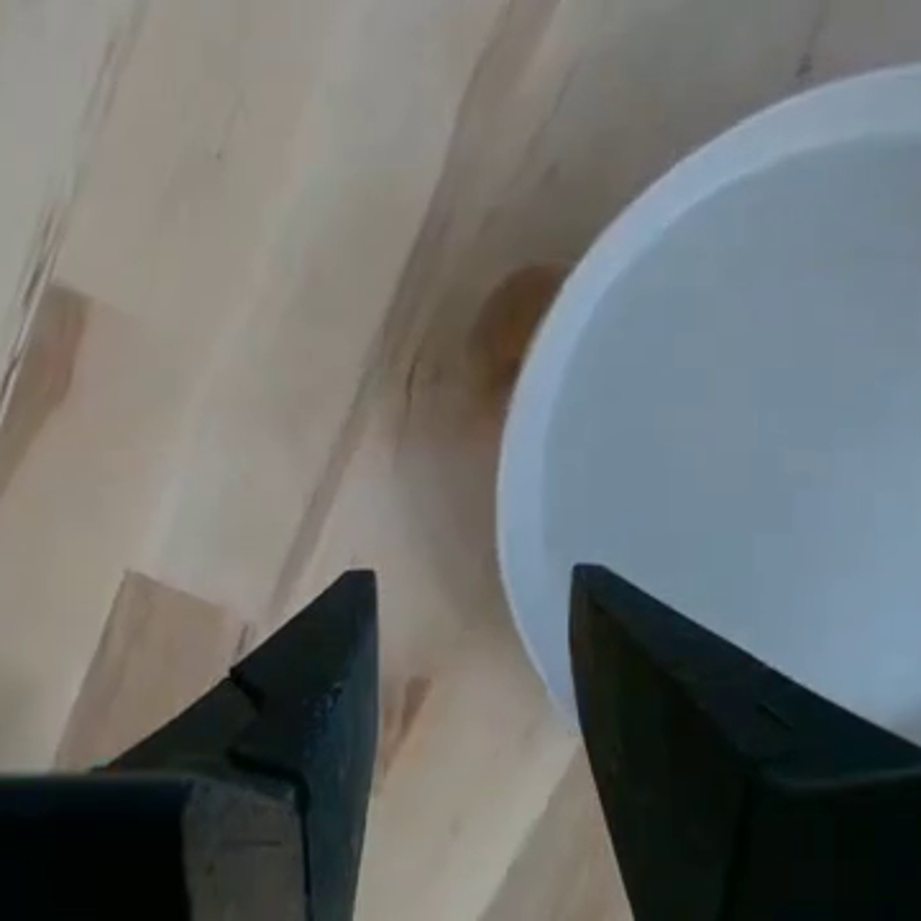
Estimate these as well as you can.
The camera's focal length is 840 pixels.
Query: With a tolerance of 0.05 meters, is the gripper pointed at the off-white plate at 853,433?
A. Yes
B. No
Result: B
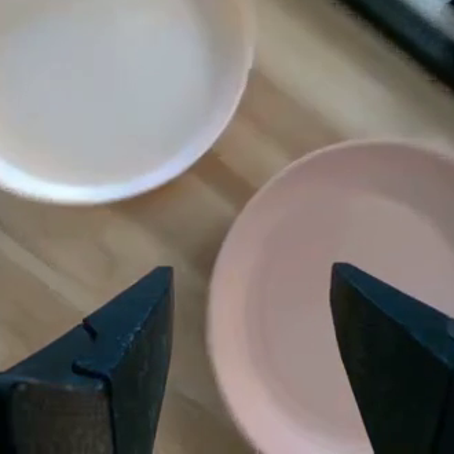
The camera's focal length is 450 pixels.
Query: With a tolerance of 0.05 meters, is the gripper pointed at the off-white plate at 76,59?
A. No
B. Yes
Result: A
